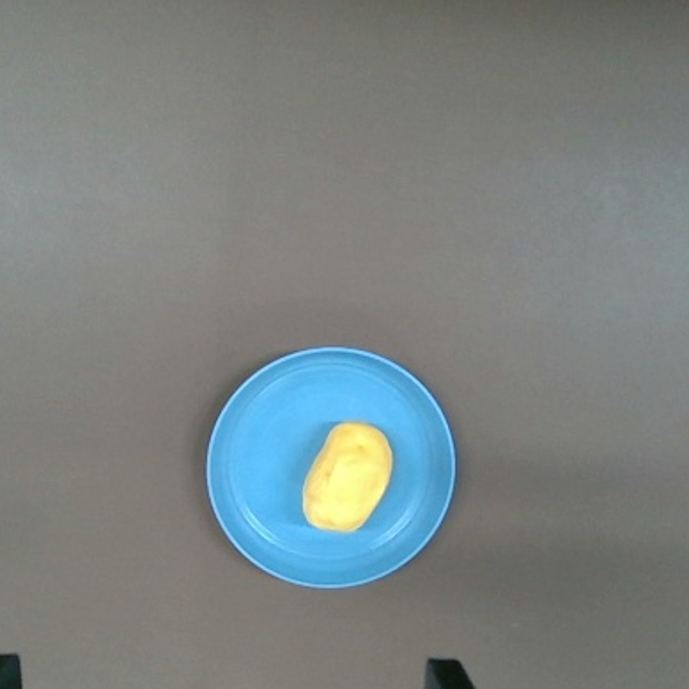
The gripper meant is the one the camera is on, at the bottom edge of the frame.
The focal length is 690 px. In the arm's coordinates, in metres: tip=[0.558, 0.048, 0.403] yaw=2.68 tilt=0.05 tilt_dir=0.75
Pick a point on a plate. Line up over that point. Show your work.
Plate: at (255, 480)
Where the gripper would land: (265, 419)
Offset right in the image ≈ -0.008 m
Offset up in the image ≈ -0.051 m
Image right, in the arm's axes = (cos(yaw), sin(yaw)) = (cos(2.68), sin(2.68)) = (-0.895, 0.445)
Image up, in the arm's axes = (-sin(yaw), cos(yaw)) = (-0.445, -0.895)
Move = offset right × image right + offset up × image up = -0.008 × (-0.895, 0.445) + (-0.051) × (-0.445, -0.895) = (0.030, 0.042) m
New position = tip + move = (0.558, 0.048) + (0.030, 0.042) = (0.588, 0.090) m
Distance to move = √(0.030² + 0.042²) = 0.052 m
Lined up before moving (within 0.02 m)? 0.052 ≥ 0.02, so no
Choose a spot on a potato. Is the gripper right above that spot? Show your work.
Potato: at (344, 477)
Where the gripper would land: (265, 419)
Offset right in the image ≈ 0.061 m
Offset up in the image ≈ -0.038 m
Image right, in the arm's axes = (cos(yaw), sin(yaw)) = (cos(2.68), sin(2.68)) = (-0.895, 0.445)
Image up, in the arm's axes = (-sin(yaw), cos(yaw)) = (-0.445, -0.895)
Move = offset right × image right + offset up × image up = 0.061 × (-0.895, 0.445) + (-0.038) × (-0.445, -0.895) = (-0.038, 0.061) m
New position = tip + move = (0.558, 0.048) + (-0.038, 0.061) = (0.520, 0.109) m
Distance to move = √((-0.038)² + 0.061²) = 0.072 m
Lined up (within 0.02 m)? 0.072 ≥ 0.02, so no
